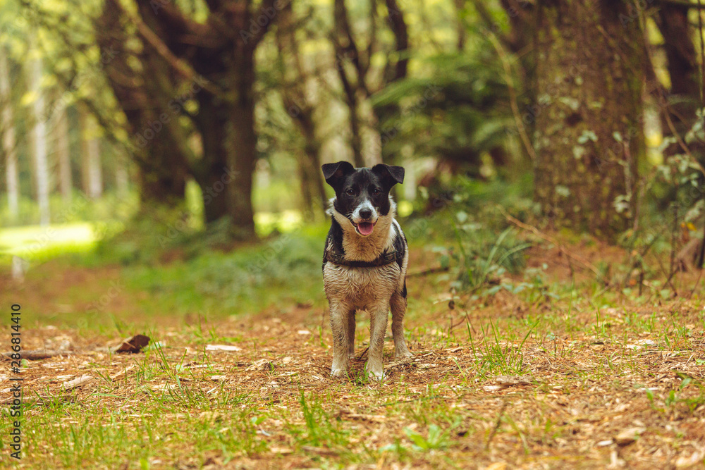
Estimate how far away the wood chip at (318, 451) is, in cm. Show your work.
Edges: (302, 448), (338, 453)
Actual span ≈ 19.1 cm
Span in the image = √((338 − 302)² + (453 − 448)²) = 36 px
Focal length ≈ 570 px
Depth = focal length × actual span / span in the image = 570 × 19.1 / 36 = 302.4 cm
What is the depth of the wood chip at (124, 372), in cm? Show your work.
Edges: (111, 379), (135, 365)
Actual span ≈ 22.9 cm
Span in the image = √((135 − 111)² + (379 − 365)²) = 28 px
Depth = focal length × actual span / span in the image = 570 × 22.9 / 28 = 466.2 cm
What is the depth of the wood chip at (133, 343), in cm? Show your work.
Edges: (114, 352), (148, 337)
Actual span ≈ 36.7 cm
Span in the image = √((148 − 114)² + (352 − 337)²) = 37 px
Depth = focal length × actual span / span in the image = 570 × 36.7 / 37 = 565.4 cm
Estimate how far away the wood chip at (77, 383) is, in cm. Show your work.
Edges: (62, 388), (93, 377)
Actual span ≈ 25.5 cm
Span in the image = √((93 − 62)² + (388 − 377)²) = 33 px
Depth = focal length × actual span / span in the image = 570 × 25.5 / 33 = 440.5 cm
